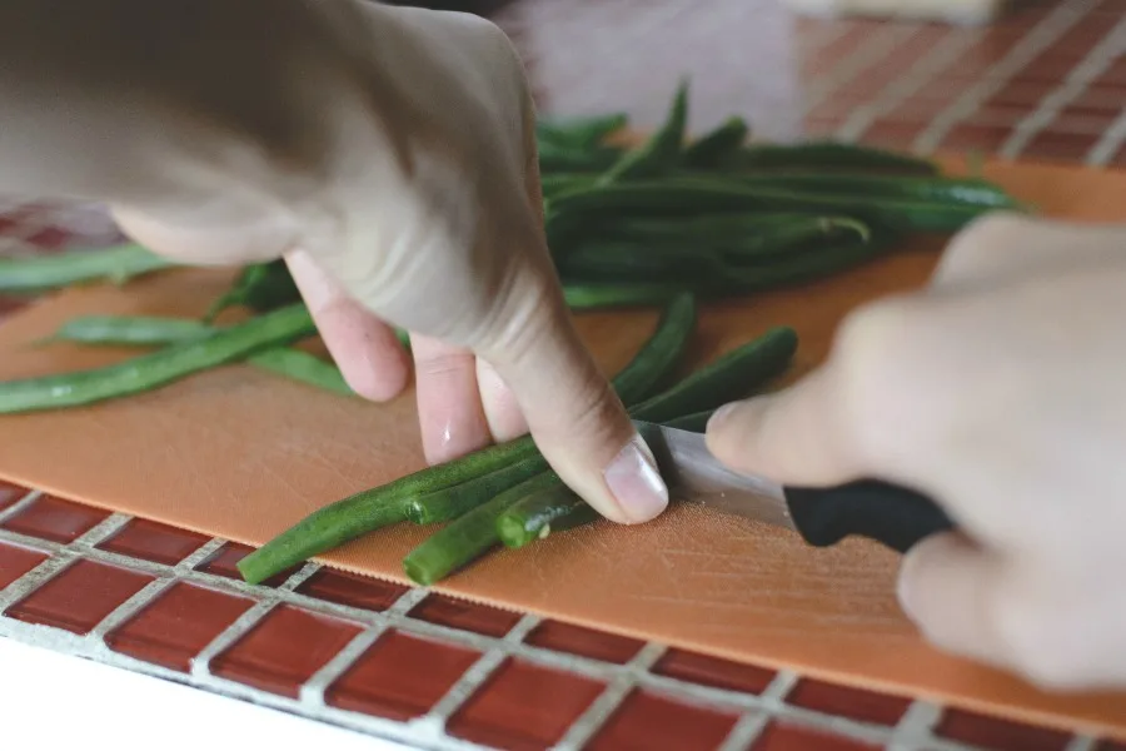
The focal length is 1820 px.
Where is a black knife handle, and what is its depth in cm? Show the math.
Pixel: (865, 513)
Endpoints: (790, 510), (952, 522)
Size in pixels = sqrt((952 - 790)^2 + (522 - 510)^2) = 162 px
Actual size ≈ 3.2 cm
Depth = focal length * actual size / size in pixels = 1820 * 3.2 / 162 = 36.0 cm
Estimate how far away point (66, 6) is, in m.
0.32
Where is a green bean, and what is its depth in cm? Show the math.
Pixel: (437, 477)
Endpoints: (245, 578), (692, 319)
Size in pixels = sqrt((692 - 245)^2 + (578 - 319)^2) = 517 px
Actual size ≈ 12.6 cm
Depth = focal length * actual size / size in pixels = 1820 * 12.6 / 517 = 44.4 cm
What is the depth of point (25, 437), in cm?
52.2
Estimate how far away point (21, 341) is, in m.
0.59
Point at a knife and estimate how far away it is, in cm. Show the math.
Pixel: (793, 503)
Endpoints: (638, 431), (951, 528)
Size in pixels = sqrt((951 - 638)^2 + (528 - 431)^2) = 328 px
Actual size ≈ 6.9 cm
Depth = focal length * actual size / size in pixels = 1820 * 6.9 / 328 = 38.3 cm
